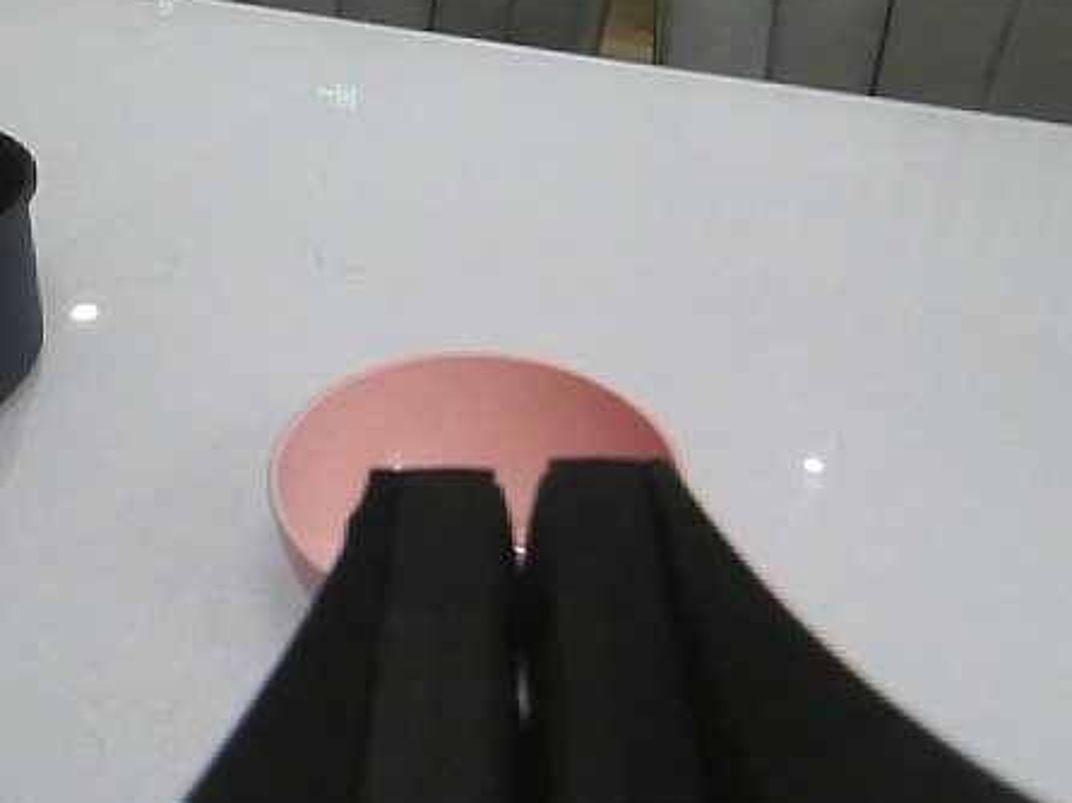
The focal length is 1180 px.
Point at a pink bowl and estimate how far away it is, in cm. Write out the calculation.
Location: (491, 412)
Edges: (272, 490), (641, 413)
Span in pixels = √((641 − 272)² + (490 − 413)²) = 377 px
Real span ≈ 13.0 cm
Depth = focal length × real span ÷ span in pixels = 1180 × 13.0 ÷ 377 = 40.7 cm
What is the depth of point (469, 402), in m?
0.446
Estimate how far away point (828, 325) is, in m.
0.594
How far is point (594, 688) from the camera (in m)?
0.079
